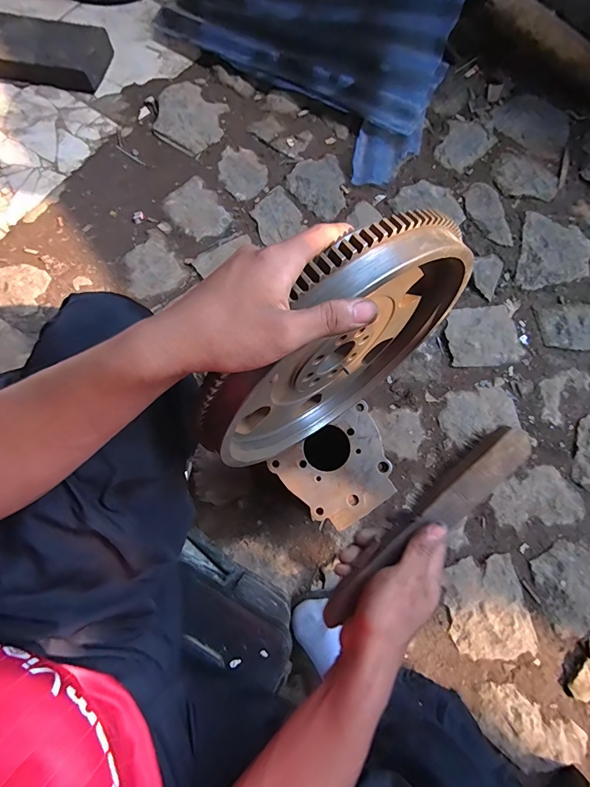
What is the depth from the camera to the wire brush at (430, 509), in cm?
36.2
